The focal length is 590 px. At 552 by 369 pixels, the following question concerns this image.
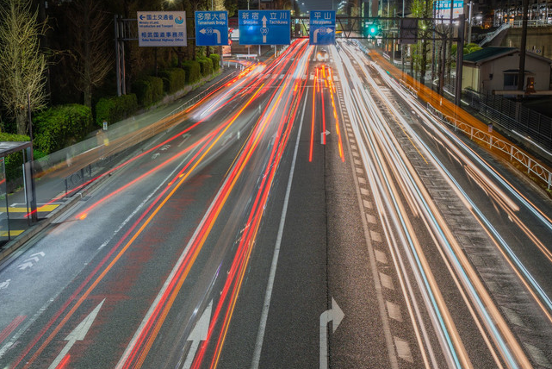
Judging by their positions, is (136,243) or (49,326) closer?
(49,326)

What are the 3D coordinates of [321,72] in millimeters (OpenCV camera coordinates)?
(5829, -14210, 74498)

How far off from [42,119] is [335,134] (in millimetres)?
16274

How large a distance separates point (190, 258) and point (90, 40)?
2792 centimetres

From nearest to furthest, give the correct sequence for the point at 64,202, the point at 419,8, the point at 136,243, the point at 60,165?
the point at 136,243 < the point at 64,202 < the point at 60,165 < the point at 419,8

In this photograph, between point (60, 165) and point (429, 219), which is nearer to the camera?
point (429, 219)

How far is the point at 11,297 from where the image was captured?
13448 mm

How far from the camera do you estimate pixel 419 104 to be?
4829cm

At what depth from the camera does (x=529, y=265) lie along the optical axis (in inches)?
586

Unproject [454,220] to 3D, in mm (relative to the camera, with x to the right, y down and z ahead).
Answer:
(5731, 1146, 18761)

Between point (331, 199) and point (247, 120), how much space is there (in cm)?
2055

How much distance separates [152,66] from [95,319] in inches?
1837

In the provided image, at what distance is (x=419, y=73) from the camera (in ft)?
239

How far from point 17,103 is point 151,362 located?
21.0 m

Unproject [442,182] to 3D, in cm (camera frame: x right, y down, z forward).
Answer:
(676, -9, 2372)

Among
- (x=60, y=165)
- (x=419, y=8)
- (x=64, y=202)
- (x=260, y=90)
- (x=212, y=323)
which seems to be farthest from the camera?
(x=419, y=8)

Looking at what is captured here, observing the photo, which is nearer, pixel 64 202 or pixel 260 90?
pixel 64 202

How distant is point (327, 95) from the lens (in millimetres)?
54056

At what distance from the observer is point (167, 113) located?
4520 cm

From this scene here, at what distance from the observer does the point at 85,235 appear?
17.9 m

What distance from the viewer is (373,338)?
11337mm

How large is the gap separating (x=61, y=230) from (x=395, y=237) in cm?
1028

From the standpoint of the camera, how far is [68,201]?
69.7 feet
